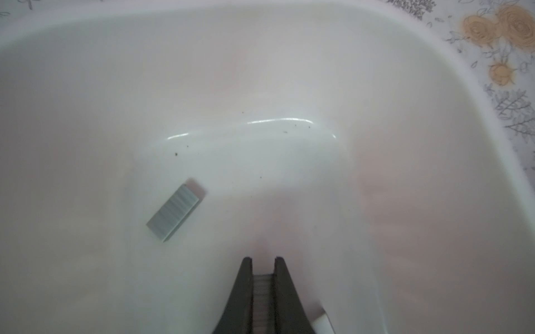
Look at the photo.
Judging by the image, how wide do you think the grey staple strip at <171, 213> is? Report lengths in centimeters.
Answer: 1.3 cm
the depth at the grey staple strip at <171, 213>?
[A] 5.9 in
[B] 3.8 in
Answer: B
